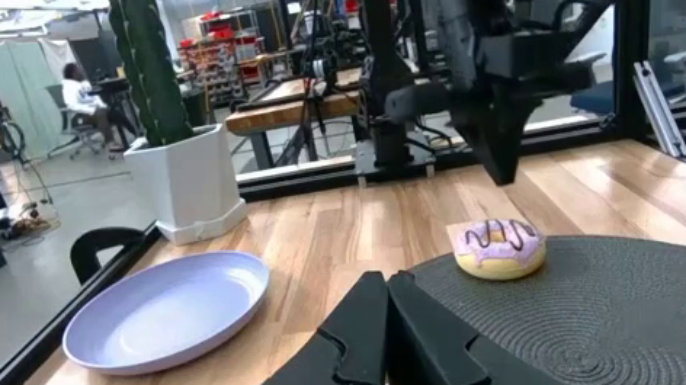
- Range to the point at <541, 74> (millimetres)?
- 415 mm
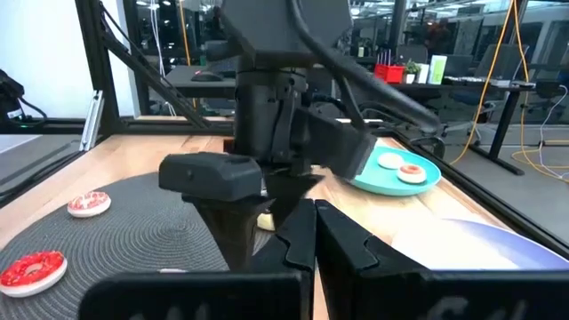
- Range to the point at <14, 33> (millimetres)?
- 2203 mm
